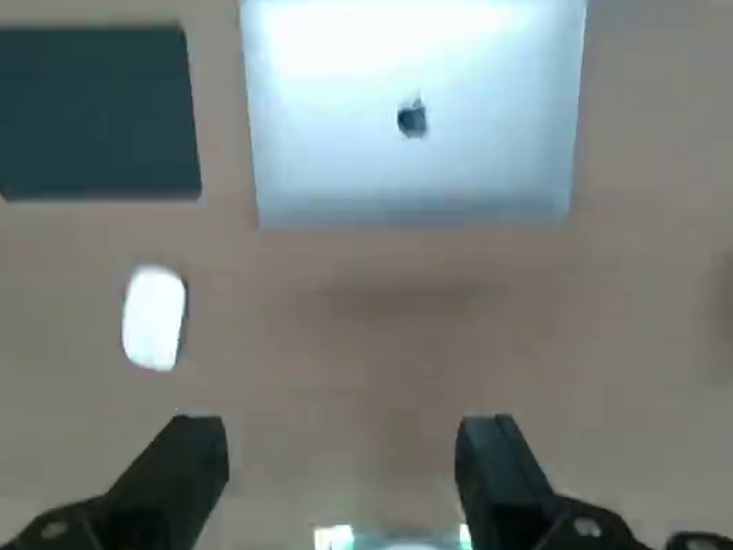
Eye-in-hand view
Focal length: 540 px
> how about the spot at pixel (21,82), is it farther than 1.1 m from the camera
no
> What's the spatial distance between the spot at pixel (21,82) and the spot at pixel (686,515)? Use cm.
86.7 cm
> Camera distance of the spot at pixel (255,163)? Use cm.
52.0 cm
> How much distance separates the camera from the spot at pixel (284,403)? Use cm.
61.5 cm
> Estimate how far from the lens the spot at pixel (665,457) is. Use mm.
618 mm
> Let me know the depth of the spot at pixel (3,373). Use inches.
24.4 in
